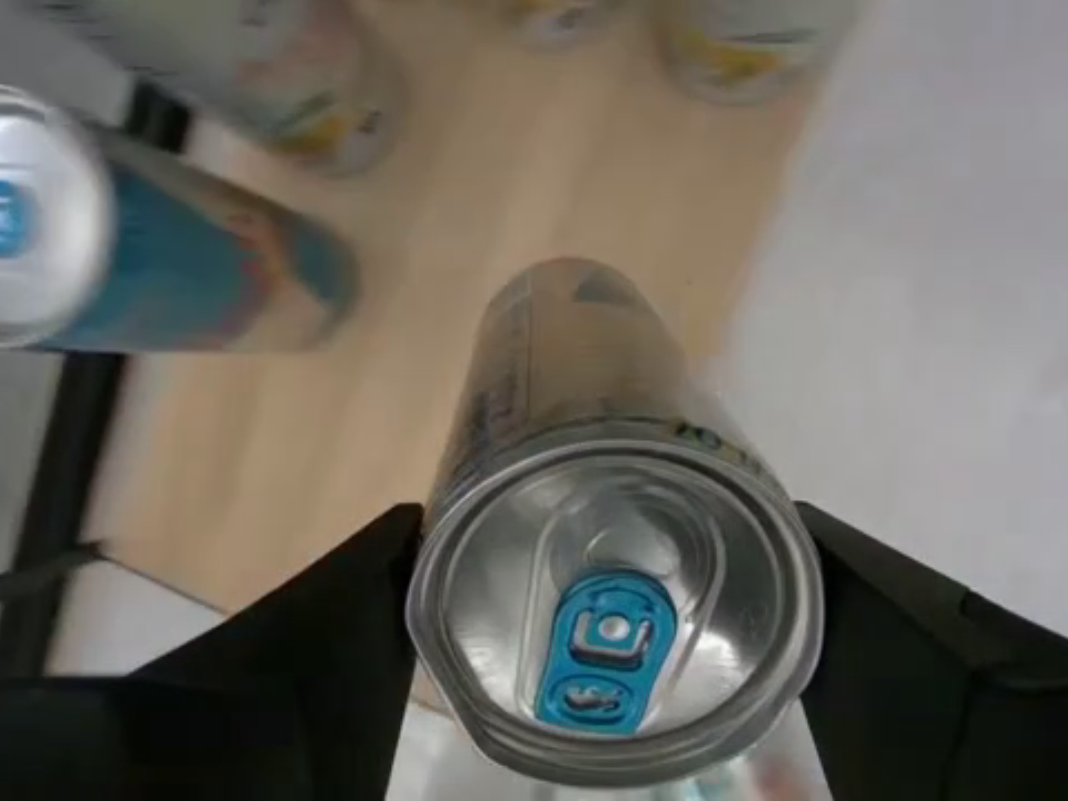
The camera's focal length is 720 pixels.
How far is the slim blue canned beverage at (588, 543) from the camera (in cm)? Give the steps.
True size ≈ 4.7 cm
Edge pixels: (421, 665), (738, 435)
Size in the image = sqrt((738 - 421)^2 + (665 - 435)^2) = 392 px
Distance = focal length * true size / size in the image = 720 * 4.7 / 392 = 8.6 cm
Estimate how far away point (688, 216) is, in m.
0.25
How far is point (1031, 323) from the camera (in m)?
0.28
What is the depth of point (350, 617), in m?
0.07
